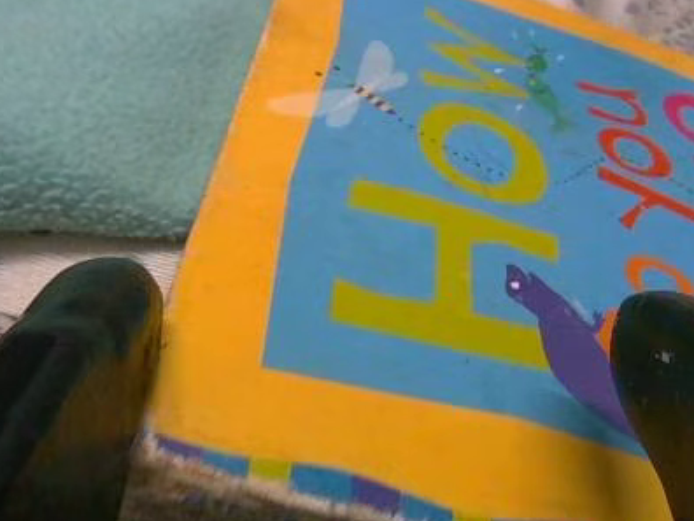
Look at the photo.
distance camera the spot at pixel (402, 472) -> 10 centimeters
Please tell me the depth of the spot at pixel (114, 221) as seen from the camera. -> 12 centimeters
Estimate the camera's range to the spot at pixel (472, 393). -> 11 centimeters
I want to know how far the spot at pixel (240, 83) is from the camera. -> 15 centimeters
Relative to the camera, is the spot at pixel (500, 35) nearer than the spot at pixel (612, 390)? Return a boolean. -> False
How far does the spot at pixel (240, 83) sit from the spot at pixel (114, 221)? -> 4 centimeters
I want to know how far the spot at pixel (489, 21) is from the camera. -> 19 centimeters
